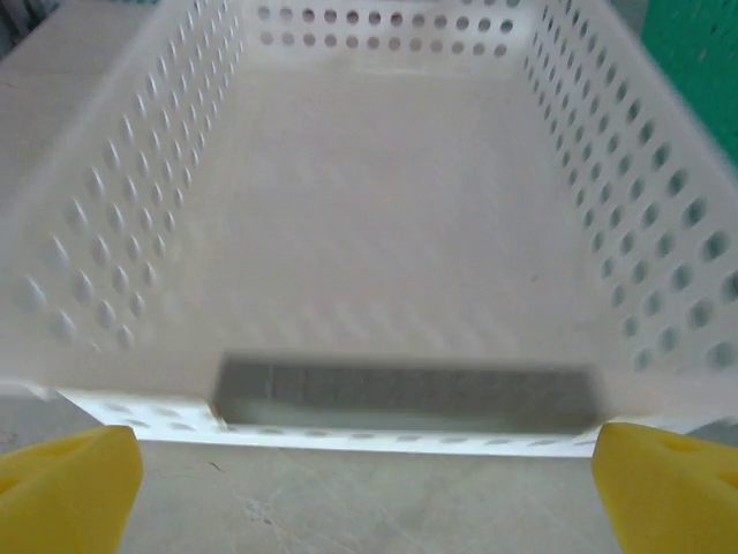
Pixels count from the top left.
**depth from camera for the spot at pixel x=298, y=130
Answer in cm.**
About 27.4 cm.

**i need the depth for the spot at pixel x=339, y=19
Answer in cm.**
About 29.9 cm.

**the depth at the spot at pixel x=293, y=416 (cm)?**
About 9.4 cm.

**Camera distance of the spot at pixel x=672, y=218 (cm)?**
About 15.7 cm.

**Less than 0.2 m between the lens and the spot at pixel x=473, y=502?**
Yes.

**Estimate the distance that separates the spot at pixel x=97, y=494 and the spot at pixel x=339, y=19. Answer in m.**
About 0.306 m.

